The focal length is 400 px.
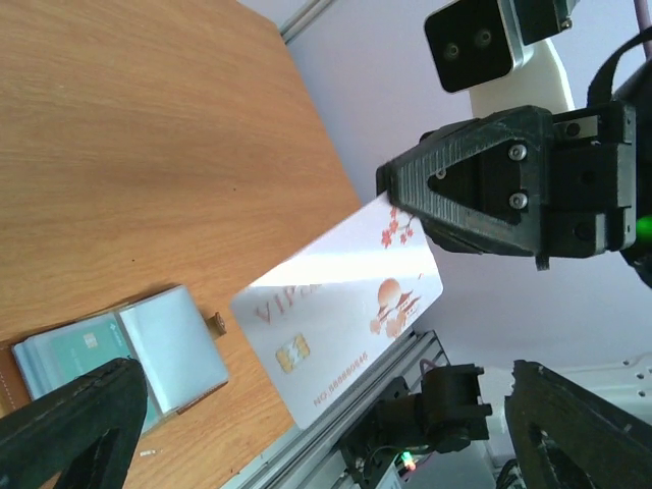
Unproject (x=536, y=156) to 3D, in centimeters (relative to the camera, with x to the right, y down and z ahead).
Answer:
(9.3, -3.7, 17.2)

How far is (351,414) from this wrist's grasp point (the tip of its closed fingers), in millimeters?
452

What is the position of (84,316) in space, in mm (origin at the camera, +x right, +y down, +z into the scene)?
(-186, 58, 308)

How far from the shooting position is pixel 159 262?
15.00 inches

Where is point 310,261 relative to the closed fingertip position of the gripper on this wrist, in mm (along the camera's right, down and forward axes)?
(-5, -27, 39)

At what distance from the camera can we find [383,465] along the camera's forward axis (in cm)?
49.2

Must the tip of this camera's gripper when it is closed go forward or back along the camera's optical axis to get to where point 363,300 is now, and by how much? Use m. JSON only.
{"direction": "forward", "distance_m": 0.051}

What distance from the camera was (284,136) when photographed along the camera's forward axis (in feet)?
2.23

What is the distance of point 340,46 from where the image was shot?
0.84m

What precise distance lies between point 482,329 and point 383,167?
2.294ft

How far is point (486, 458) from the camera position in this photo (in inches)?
29.15

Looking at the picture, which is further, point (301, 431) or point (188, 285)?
point (301, 431)

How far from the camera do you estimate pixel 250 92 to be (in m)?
0.65

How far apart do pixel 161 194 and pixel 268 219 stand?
160 millimetres

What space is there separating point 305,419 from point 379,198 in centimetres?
8.3

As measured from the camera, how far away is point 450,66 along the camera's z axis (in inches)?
8.16

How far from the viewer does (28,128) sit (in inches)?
13.19

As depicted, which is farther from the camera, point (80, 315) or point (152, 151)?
point (152, 151)

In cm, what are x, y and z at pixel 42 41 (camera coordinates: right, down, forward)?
(-27.2, -19.4, 38.3)

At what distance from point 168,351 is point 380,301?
0.25 m

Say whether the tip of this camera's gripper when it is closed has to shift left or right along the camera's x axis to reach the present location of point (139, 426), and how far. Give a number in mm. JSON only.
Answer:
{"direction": "left", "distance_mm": 43}

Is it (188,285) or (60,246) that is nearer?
(60,246)

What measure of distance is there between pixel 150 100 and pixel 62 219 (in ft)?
0.66

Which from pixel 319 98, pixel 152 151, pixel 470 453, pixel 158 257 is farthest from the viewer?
pixel 319 98

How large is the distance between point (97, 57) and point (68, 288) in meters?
0.27

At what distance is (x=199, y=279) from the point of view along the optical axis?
1.343 feet

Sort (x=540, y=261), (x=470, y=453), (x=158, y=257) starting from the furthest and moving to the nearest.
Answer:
(x=470, y=453) → (x=158, y=257) → (x=540, y=261)
